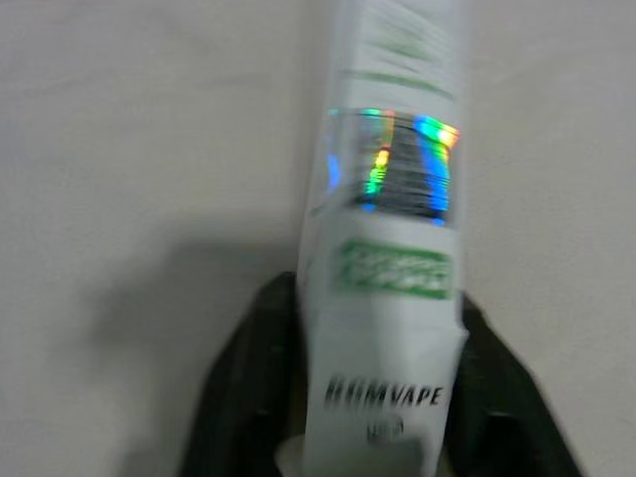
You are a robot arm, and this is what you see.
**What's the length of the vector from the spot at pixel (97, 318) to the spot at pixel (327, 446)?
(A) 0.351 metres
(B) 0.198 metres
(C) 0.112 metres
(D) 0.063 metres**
(D)

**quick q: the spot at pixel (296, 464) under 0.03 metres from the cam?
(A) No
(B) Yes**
(A)

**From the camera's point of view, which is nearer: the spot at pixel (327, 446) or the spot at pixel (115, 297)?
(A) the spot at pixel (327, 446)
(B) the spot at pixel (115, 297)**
(A)

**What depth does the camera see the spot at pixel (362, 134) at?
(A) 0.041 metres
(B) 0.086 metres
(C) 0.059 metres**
(B)

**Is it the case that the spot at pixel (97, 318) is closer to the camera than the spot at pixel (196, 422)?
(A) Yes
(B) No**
(B)

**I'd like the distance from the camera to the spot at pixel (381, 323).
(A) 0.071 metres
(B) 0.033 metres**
(A)

